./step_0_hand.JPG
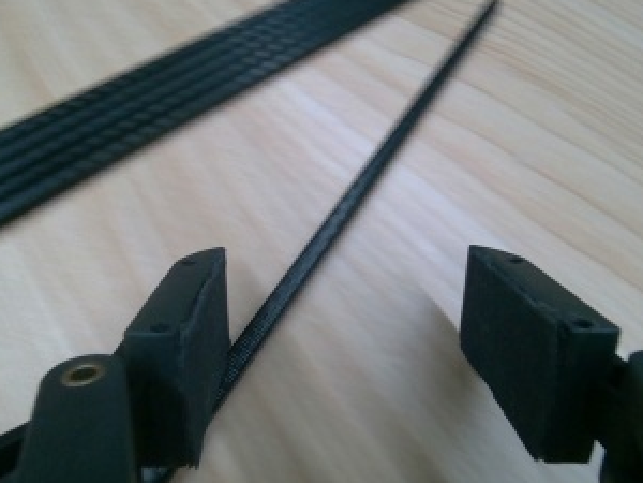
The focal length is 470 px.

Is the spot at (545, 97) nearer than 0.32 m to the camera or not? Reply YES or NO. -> YES.
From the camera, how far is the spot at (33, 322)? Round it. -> 0.11 m.
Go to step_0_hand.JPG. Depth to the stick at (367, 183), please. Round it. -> 0.13 m.
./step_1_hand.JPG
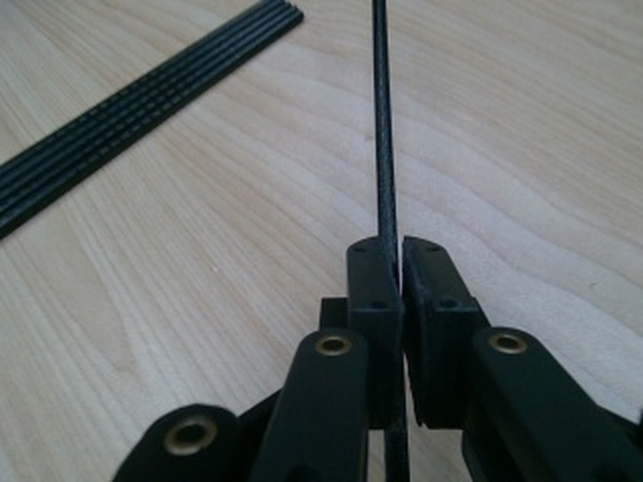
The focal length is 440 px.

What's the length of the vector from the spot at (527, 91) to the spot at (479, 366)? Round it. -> 0.14 m.
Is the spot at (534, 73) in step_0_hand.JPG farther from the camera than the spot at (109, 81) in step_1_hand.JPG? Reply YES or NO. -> NO.
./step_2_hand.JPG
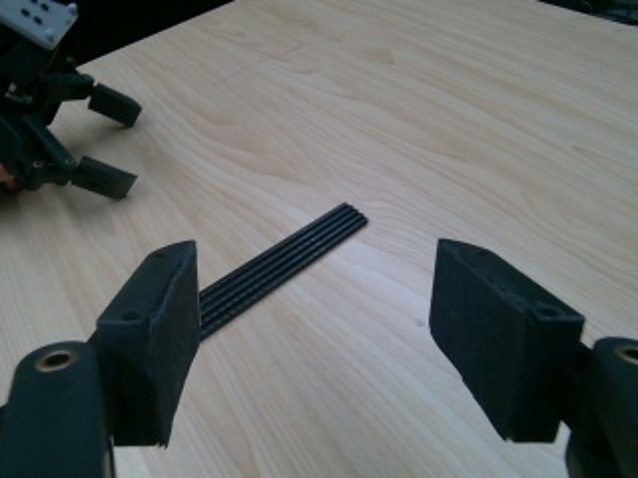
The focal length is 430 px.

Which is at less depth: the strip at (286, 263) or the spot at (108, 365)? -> The spot at (108, 365).
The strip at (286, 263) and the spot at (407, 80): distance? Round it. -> 0.22 m.
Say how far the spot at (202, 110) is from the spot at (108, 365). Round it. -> 0.35 m.
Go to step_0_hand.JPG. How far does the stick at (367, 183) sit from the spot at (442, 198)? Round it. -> 0.02 m.
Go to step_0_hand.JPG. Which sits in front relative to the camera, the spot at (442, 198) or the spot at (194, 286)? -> The spot at (194, 286).
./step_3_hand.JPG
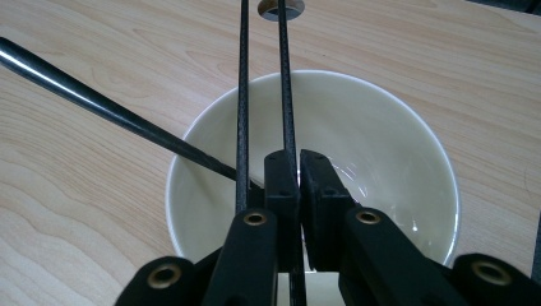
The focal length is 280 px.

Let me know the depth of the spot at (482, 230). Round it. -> 0.17 m.
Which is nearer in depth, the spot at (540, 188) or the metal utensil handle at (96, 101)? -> The metal utensil handle at (96, 101).
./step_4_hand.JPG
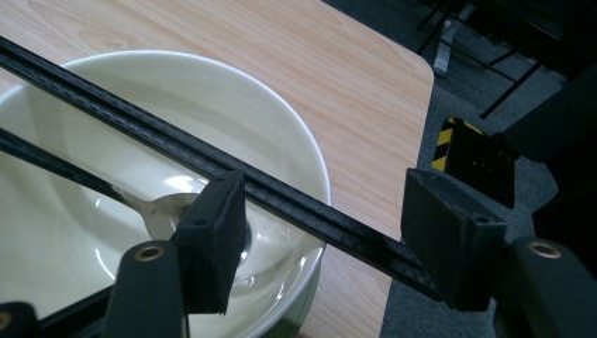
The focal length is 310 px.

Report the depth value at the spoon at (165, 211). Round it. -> 0.14 m.
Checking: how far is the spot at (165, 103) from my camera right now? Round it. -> 0.14 m.
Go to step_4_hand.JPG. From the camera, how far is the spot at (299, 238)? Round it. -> 0.13 m.
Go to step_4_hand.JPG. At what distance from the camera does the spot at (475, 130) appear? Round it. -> 1.36 m.
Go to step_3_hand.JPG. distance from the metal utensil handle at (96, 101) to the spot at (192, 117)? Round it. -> 0.12 m.
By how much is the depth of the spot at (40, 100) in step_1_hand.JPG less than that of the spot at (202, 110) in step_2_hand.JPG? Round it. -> 0.18 m.
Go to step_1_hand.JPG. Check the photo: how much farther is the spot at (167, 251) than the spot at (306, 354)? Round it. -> 0.09 m.
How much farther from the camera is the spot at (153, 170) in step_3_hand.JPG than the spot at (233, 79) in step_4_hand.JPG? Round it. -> 0.07 m.
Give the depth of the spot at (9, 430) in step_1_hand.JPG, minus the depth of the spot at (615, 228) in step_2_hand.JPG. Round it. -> -0.14 m.
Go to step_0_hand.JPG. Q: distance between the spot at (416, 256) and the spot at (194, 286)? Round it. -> 0.06 m.
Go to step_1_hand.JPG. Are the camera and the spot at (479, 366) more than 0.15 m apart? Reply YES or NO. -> NO.
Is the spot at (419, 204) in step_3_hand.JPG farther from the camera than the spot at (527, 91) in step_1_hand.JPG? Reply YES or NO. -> NO.
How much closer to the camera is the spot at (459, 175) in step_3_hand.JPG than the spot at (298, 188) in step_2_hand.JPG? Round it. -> 0.12 m.
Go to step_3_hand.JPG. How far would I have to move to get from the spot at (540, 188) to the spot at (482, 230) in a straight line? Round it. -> 0.05 m.
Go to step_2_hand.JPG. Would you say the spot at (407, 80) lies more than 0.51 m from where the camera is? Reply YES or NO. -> NO.
